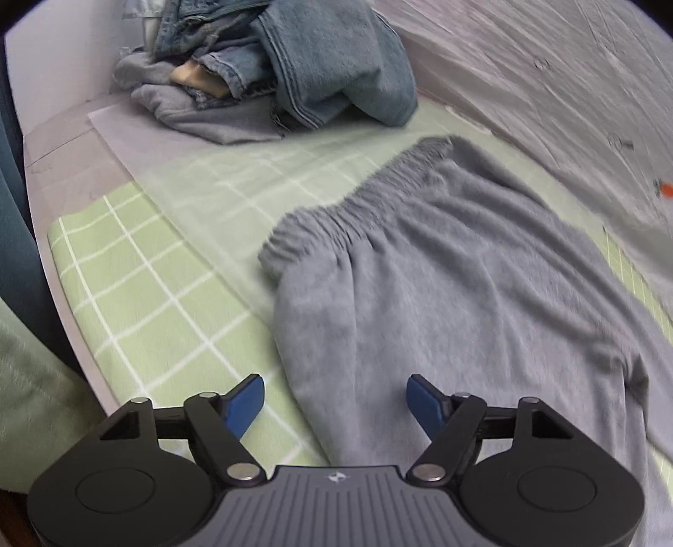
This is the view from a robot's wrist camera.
The camera is separated from the spot at pixel (559,197) by 40.2 centimetres.
The spot at pixel (494,118) is more remote from the camera than the spot at pixel (303,458) by 30.8 centimetres.
Along the camera's viewing axis, the green checked sheet at (139,286) is 17.0 centimetres out.
